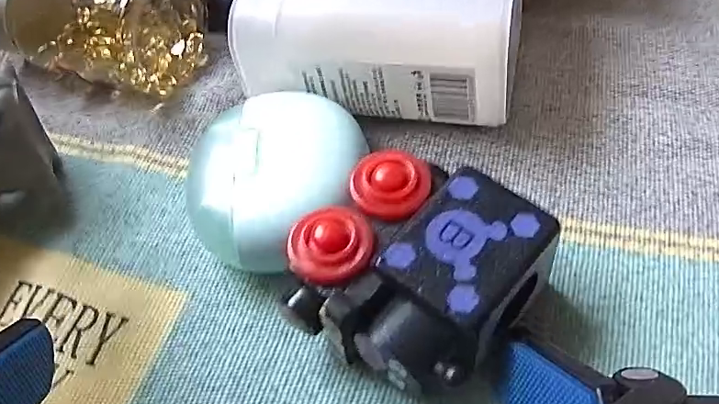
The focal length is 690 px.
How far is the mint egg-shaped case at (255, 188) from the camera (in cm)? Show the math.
Actual size ≈ 5.5 cm
Edges: (205, 247), (332, 101)
Size in the image = sqrt((332 - 205)^2 + (247 - 101)^2) = 194 px
Depth = focal length * actual size / size in the image = 690 * 5.5 / 194 = 19.6 cm
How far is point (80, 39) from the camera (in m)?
0.238
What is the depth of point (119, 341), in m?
0.181
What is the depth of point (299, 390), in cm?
16.1
